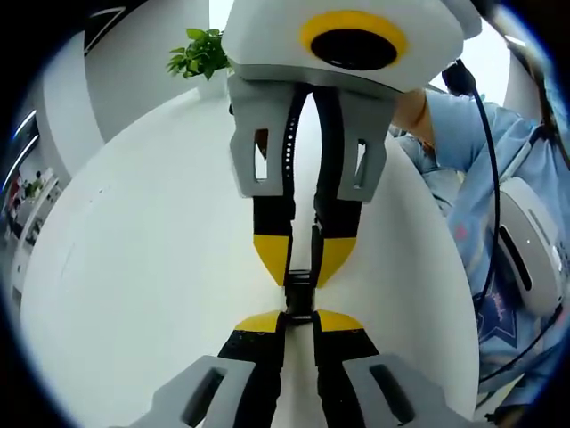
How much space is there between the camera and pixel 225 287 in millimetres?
135

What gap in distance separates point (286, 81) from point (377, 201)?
0.542 feet

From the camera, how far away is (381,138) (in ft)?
0.26

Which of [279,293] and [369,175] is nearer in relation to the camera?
[369,175]

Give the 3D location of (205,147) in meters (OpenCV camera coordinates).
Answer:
(-0.153, -0.136, 0.282)

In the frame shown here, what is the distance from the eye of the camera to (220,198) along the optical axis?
0.20 metres

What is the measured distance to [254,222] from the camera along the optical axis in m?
0.10

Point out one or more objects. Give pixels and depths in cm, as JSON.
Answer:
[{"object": "white counter", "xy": [134, 267], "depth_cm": 13.9}, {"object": "small black buckle", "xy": [299, 299], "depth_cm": 12.5}]

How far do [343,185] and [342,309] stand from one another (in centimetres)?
8.8

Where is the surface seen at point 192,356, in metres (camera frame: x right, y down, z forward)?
(-0.073, 0.094, 0.098)

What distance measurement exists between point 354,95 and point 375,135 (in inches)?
0.87

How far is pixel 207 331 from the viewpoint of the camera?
4.40 inches

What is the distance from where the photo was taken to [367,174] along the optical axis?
9.0cm

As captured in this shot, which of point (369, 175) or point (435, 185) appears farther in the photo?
point (435, 185)

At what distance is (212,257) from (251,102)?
12.7 cm

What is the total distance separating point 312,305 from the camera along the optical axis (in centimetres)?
12.5

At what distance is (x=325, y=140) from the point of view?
0.307 feet

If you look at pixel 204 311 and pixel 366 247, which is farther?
pixel 366 247
